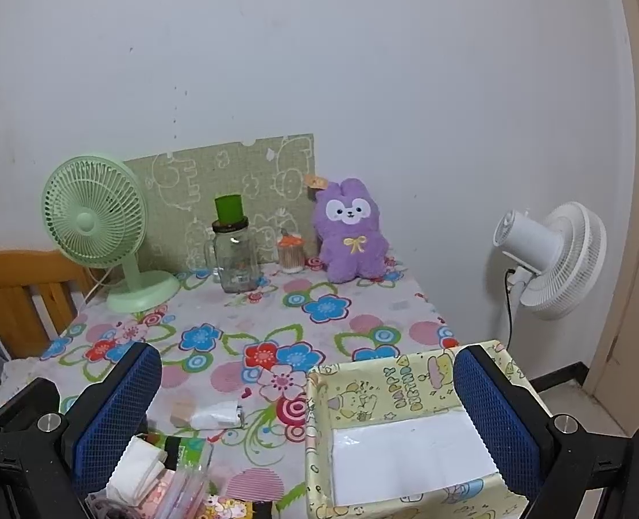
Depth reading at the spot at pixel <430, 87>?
708 mm.
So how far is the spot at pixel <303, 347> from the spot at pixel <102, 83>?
717 mm.
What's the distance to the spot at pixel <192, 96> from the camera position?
668 mm.
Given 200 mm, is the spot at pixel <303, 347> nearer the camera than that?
No.
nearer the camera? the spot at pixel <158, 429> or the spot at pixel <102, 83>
The spot at pixel <158, 429>.
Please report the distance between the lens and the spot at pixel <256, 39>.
636 mm.
